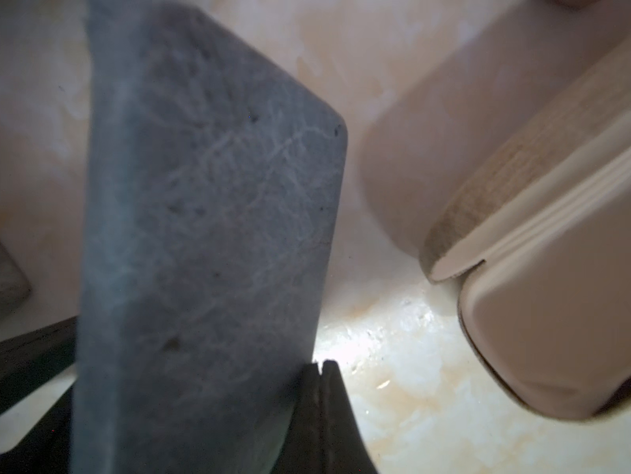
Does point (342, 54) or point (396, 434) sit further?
point (396, 434)

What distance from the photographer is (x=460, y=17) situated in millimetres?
114

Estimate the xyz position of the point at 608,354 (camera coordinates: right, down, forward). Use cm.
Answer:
(9.5, 3.6, 8.5)

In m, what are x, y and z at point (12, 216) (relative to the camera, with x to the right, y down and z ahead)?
(-0.150, -0.010, 0.132)

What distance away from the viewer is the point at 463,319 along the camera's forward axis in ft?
0.40

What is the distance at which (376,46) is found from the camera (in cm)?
11.7

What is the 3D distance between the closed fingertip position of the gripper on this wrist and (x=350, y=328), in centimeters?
4.1

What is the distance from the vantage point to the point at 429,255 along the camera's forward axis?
0.09 meters

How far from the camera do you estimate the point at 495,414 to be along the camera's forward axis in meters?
0.14

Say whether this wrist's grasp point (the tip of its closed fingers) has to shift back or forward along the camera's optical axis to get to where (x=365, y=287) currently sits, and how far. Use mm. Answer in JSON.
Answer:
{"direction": "forward", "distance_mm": 34}

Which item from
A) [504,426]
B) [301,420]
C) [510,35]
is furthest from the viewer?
[504,426]

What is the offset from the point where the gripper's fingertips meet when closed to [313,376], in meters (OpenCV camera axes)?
(-0.002, -0.007, -0.009)

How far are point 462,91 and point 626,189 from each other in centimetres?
7.4

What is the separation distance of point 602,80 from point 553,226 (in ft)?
0.20

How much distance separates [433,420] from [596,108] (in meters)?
0.14

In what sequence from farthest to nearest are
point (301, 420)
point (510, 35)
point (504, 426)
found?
point (504, 426) > point (510, 35) > point (301, 420)

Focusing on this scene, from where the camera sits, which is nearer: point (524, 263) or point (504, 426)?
point (524, 263)

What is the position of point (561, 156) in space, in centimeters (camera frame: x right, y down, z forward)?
(6.6, -2.0, 7.0)

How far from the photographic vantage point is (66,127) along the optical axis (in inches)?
4.96

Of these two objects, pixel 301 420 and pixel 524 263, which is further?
pixel 524 263

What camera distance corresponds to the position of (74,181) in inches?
5.07

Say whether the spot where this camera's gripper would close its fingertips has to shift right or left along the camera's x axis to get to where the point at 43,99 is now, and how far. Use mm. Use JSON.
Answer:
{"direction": "left", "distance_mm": 129}

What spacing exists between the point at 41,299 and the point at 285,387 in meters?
0.14

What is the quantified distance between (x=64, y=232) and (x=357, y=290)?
14.8 centimetres

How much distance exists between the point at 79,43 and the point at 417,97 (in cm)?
15.6

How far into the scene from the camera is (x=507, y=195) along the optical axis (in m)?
0.07

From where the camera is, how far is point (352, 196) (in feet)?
0.41
